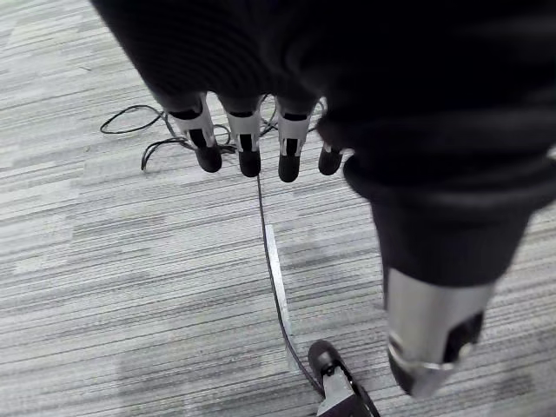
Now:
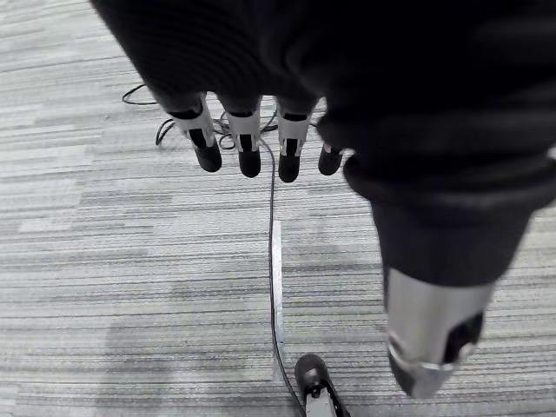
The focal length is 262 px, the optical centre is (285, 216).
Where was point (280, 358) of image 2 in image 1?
[292, 349]
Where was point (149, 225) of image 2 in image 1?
[147, 247]
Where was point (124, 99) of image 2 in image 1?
[102, 130]
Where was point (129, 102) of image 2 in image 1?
[108, 132]
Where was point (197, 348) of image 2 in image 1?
[213, 355]
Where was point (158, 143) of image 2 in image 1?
[143, 168]
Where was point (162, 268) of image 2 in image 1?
[166, 287]
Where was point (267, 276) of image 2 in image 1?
[268, 277]
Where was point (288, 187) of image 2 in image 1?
[274, 192]
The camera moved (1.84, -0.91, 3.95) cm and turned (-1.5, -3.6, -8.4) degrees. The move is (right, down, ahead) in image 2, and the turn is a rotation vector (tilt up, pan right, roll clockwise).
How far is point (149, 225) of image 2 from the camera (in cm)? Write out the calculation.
Match in image 1: (147, 247)
Lens distortion: small
Without the rotation = (147, 247) rotated by (1.5, 3.6, 8.4) degrees = (165, 221)
Shift in x = 165 - 149 = 16 px
Pixels from centre = 165 - 285 = -120 px
Depth = (focal length * move right - pixels from centre * move ahead) / shift = (262 * 1.84 - (-120) * 3.95) / 16 = (482.08 - (-474)) / 16 = 956.08 / 16 = 59.8 cm
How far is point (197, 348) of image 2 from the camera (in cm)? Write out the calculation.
Match in image 1: (213, 355)
Lens distortion: small
Without the rotation = (213, 355) rotated by (1.5, 3.6, 8.4) degrees = (213, 334)
Shift in x = 213 - 197 = 16 px
Pixels from centre = 213 - 285 = -72 px
Depth = (focal length * move right - pixels from centre * move ahead) / shift = (262 * 1.84 - (-72) * 3.95) / 16 = (482.08 - (-284.4)) / 16 = 766.48 / 16 = 47.9 cm
